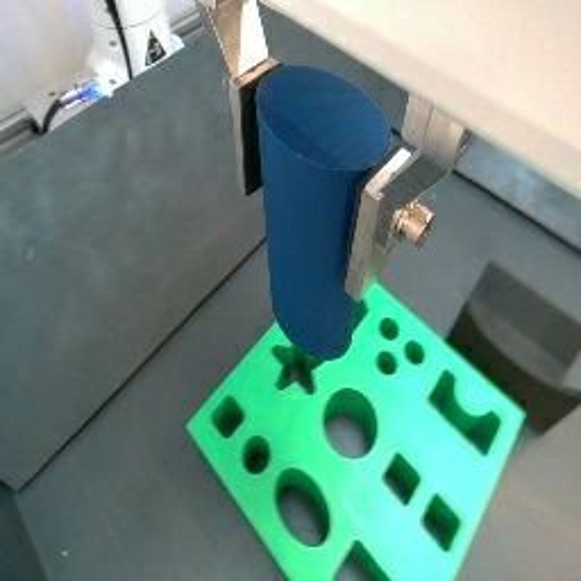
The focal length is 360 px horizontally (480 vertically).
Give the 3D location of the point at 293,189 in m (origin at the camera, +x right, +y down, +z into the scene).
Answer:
(0.004, -0.030, 0.135)

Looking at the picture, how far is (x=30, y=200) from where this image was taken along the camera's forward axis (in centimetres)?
34.6

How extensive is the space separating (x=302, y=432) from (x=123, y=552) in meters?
0.192

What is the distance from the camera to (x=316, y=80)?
14.8 centimetres

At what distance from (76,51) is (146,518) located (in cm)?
66.3

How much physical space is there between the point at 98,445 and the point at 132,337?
0.095 metres

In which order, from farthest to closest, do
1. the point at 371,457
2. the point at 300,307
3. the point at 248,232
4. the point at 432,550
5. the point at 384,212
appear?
the point at 248,232
the point at 371,457
the point at 432,550
the point at 300,307
the point at 384,212

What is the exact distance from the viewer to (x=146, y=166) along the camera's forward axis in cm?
41.3

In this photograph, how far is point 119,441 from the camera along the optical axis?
0.386m

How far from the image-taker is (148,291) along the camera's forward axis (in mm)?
423

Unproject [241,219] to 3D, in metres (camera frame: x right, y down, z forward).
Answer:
(-0.058, -0.076, 0.489)

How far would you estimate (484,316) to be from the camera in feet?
1.247

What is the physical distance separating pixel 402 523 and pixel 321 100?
274 millimetres

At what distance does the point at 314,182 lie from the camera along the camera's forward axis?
12.9cm

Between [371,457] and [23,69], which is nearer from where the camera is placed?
[371,457]

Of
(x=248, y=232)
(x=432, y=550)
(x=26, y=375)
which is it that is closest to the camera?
(x=432, y=550)

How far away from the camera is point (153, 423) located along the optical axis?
0.395m

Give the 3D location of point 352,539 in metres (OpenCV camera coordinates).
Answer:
(0.058, 0.155, 0.296)

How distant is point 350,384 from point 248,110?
10.13 inches

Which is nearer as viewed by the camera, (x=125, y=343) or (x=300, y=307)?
(x=300, y=307)

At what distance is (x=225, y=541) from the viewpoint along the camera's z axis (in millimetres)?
340

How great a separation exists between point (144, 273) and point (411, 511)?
0.339 metres

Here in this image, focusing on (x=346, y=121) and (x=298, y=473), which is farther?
(x=298, y=473)
